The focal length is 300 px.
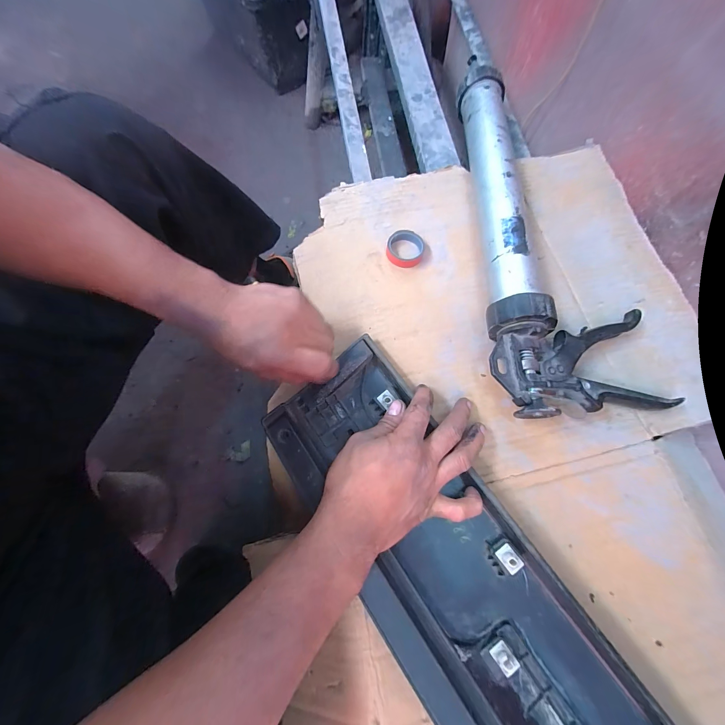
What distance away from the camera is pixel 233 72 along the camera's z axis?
1163 mm

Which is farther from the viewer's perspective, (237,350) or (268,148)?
(268,148)

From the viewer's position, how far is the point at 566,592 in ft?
0.811

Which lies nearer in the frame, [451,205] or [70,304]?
[70,304]

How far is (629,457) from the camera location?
308 mm

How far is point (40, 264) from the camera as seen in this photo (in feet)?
0.757

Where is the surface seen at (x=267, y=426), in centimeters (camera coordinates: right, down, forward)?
(-9.3, 6.3, 29.8)

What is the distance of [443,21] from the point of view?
835 mm

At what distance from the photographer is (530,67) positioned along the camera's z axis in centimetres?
57.1

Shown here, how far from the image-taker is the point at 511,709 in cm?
22.8

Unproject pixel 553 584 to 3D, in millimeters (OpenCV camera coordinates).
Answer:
(157, 183, 251)

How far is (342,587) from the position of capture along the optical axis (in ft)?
0.646

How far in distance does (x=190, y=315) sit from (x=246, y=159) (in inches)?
38.56

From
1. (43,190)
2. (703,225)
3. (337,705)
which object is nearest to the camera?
(43,190)

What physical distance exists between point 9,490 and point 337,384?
12.70 inches

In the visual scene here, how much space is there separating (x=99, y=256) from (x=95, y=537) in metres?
0.283

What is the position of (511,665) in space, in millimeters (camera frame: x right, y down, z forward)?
(113, 231, 231)

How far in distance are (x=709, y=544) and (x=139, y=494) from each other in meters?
0.746

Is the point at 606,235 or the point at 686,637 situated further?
the point at 606,235

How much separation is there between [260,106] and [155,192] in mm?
1042

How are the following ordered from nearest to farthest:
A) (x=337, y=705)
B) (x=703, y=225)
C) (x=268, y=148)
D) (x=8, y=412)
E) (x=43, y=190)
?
(x=43, y=190)
(x=337, y=705)
(x=8, y=412)
(x=703, y=225)
(x=268, y=148)

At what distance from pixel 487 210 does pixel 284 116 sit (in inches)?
38.78

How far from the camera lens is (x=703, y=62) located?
346 millimetres
